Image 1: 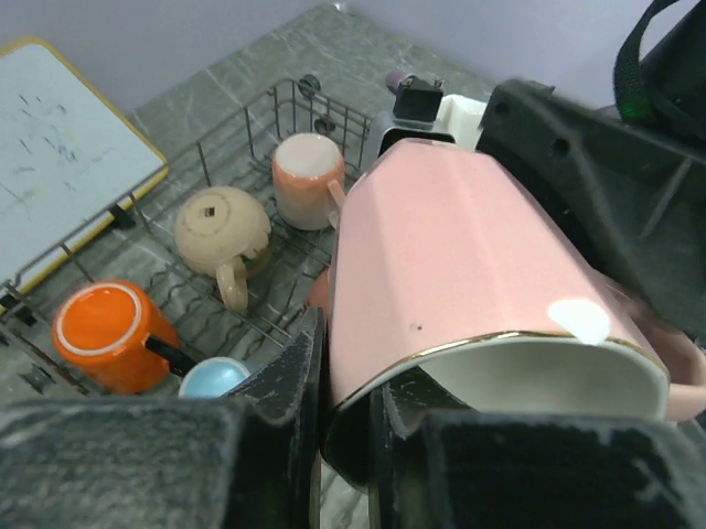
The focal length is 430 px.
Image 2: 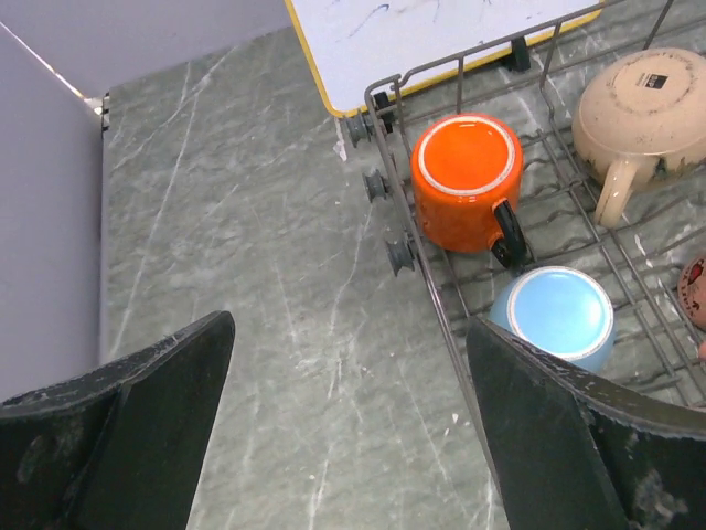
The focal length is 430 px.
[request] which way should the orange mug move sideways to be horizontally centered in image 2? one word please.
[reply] left
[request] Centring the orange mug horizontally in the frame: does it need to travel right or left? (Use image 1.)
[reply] right
